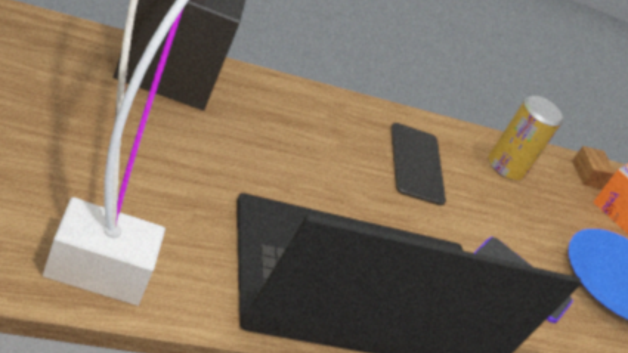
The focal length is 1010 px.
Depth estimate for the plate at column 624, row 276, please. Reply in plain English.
Maybe 1.45 meters.

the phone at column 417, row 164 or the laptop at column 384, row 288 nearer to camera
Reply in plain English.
It looks like the laptop is nearer.

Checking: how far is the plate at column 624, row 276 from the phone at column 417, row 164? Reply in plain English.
Looks like 0.35 meters.

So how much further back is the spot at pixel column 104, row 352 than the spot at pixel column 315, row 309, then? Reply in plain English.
Just about 1.01 meters.

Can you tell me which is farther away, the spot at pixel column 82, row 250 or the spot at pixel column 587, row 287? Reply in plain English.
The spot at pixel column 587, row 287 is further away.

